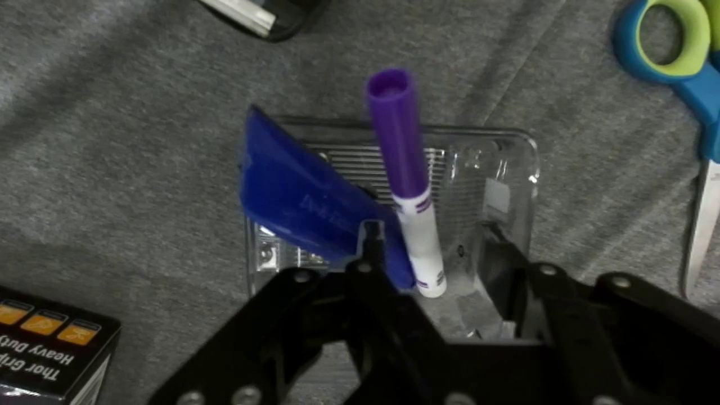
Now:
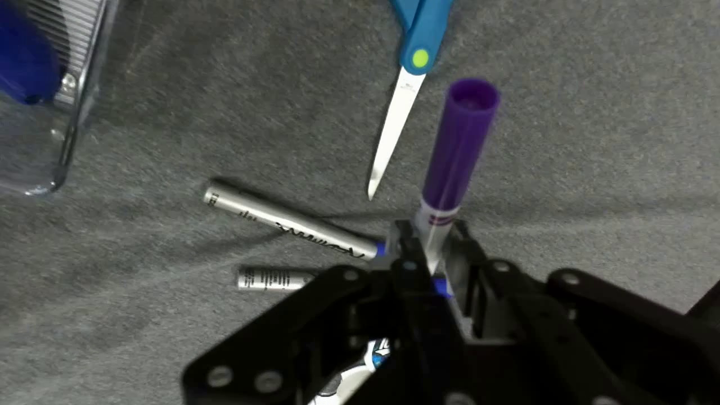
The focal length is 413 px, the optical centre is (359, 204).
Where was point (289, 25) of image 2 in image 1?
[586, 153]
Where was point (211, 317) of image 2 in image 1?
out of view
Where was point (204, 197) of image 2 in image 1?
hidden
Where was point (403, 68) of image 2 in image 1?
[711, 161]
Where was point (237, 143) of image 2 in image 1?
hidden
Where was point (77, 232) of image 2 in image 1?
hidden
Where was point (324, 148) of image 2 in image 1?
[631, 258]
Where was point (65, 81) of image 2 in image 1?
hidden
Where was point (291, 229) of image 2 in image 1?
hidden
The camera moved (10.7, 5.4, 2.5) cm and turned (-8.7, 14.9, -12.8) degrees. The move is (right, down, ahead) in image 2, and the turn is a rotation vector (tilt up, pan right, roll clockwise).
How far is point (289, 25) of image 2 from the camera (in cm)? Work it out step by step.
Same point in image 1: (586, 153)
Lens distortion: small
Corrected for the turn = (586, 153) rotated by (8.7, -14.9, 12.8) degrees = (476, 133)
Shift in x = 476 - 289 = 187 px
Pixels from centre = 476 - 359 = 117 px
Depth = (focal length · move right - pixels from centre · move ahead) / shift = (413 · 10.7 - 117 · 2.5) / 187 = (4419.1 - 292.5) / 187 = 4126.6 / 187 = 22.1 cm
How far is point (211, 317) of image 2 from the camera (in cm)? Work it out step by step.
Same point in image 1: out of view, so can't triangulate
Estimated depth ≈ 28.9 cm
